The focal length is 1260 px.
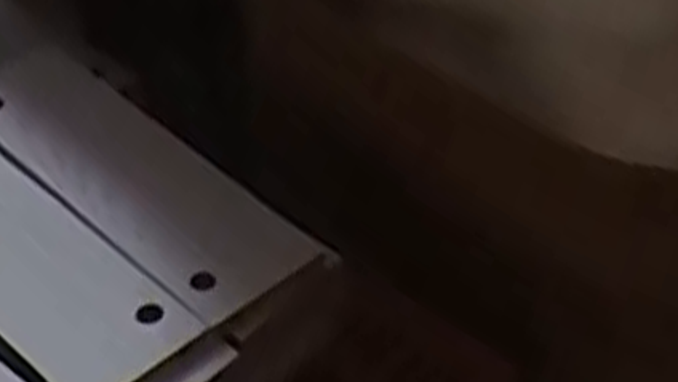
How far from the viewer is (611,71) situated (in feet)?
2.538

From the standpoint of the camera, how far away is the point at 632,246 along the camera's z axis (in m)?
0.666

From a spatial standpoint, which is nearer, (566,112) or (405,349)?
(405,349)

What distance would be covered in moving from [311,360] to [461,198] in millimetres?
133

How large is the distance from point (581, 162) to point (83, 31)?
624 mm

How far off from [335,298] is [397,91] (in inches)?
5.01

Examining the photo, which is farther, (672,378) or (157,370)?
(672,378)

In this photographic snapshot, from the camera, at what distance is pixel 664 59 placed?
714 millimetres

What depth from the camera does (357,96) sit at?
77.3 centimetres

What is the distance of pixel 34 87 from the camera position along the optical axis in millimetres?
767

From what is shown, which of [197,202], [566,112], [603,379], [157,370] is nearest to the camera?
[157,370]

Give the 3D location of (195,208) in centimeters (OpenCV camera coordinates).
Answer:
(-8.0, 1.0, 70.3)

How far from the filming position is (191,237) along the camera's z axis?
689 millimetres

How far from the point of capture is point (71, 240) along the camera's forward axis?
68.6cm

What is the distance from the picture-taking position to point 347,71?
768mm

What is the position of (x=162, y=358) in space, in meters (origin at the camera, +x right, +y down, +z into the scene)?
(-0.089, 0.085, 0.635)

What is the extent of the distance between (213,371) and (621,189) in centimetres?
23.2

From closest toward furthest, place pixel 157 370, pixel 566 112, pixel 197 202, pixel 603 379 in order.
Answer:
pixel 157 370 < pixel 197 202 < pixel 603 379 < pixel 566 112

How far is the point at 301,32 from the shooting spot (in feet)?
2.590

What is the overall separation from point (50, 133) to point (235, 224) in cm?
13.8

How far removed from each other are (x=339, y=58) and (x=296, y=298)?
0.552 feet

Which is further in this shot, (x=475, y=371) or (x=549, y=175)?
(x=475, y=371)

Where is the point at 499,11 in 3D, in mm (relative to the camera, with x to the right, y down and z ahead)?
(105, -117, 823)
